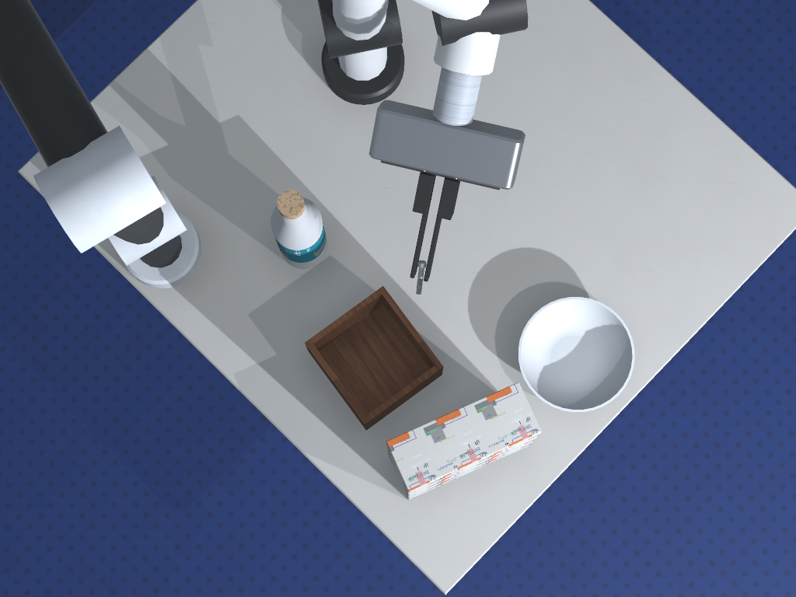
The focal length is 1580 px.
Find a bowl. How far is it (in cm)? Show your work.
Pixel: (576, 354)
Opposite edges: (518, 354), (633, 354)
Apparent size = 633 - 518 = 115 px
Actual size: about 14.0 cm
Depth = focal length * actual size / apparent size = 1580 * 14.0 / 115 = 192.3 cm
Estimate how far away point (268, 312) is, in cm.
197.2
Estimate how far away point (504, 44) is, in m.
2.03
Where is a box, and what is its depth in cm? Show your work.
Pixel: (463, 441)
Opposite edges: (396, 471), (531, 410)
Apparent size = sqrt((531 - 396)^2 + (471 - 410)^2) = 148 px
Actual size: about 16.4 cm
Depth = focal length * actual size / apparent size = 1580 * 16.4 / 148 = 175.1 cm
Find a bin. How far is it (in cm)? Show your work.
Pixel: (375, 357)
Opposite edges: (343, 315), (406, 400)
Apparent size = sqrt((406 - 343)^2 + (400 - 315)^2) = 106 px
Actual size: about 12.7 cm
Depth = focal length * actual size / apparent size = 1580 * 12.7 / 106 = 189.3 cm
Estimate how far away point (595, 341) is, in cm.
195.9
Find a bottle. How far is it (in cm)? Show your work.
Pixel: (298, 230)
Opposite edges: (274, 235), (322, 223)
Apparent size = sqrt((322 - 274)^2 + (235 - 223)^2) = 49 px
Actual size: about 5.8 cm
Depth = focal length * actual size / apparent size = 1580 * 5.8 / 49 = 187.0 cm
